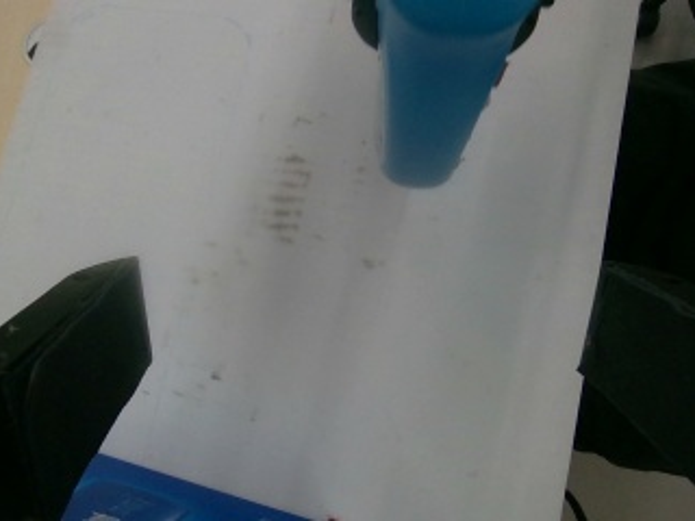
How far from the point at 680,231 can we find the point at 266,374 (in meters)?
0.39

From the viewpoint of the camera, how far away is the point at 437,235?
14.19 inches

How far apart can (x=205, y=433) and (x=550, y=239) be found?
11.55 inches

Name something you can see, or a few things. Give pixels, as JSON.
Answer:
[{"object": "bottle", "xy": [437, 92]}]

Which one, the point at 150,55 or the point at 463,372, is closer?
the point at 463,372

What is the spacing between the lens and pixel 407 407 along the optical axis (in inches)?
13.42

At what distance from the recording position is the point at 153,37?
40.7 cm

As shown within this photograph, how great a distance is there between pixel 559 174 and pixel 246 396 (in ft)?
0.94

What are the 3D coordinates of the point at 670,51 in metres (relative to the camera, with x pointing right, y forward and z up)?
(0.660, 1.006, 0.431)

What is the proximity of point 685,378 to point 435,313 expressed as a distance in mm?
281

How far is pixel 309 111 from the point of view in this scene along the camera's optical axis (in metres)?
0.39

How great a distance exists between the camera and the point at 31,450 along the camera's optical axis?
0.06 m

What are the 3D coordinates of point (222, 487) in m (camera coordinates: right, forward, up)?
(-0.092, 0.340, -0.167)

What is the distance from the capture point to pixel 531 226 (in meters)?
0.36

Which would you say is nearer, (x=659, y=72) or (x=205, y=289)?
(x=205, y=289)

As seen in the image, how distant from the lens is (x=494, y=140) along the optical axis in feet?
1.21

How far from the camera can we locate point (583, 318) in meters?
0.34

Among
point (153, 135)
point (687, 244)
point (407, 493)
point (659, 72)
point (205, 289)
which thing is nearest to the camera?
point (407, 493)
